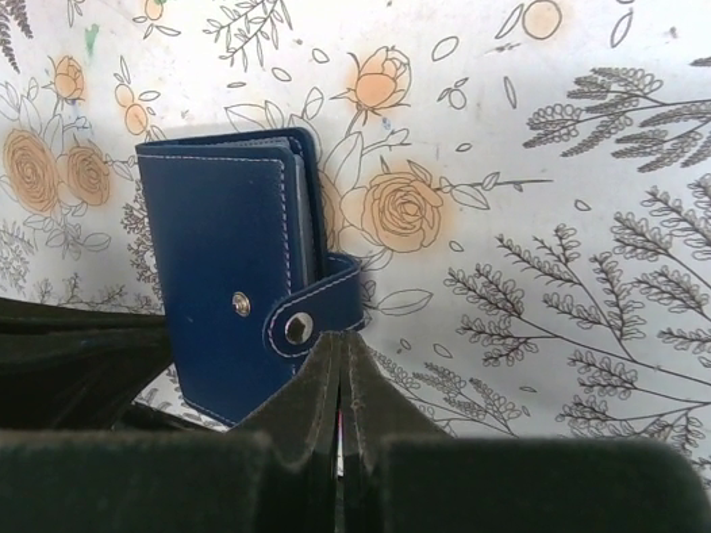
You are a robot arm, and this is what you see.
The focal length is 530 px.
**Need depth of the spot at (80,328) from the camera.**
about 0.192 metres

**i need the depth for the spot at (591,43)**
about 0.131 metres

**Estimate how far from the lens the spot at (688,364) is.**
about 0.144 metres

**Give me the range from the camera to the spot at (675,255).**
about 0.137 metres

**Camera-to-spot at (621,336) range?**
about 0.149 metres

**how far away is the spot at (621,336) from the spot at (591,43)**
about 0.078 metres

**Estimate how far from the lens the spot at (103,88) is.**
about 0.209 metres

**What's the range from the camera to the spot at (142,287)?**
about 0.236 metres

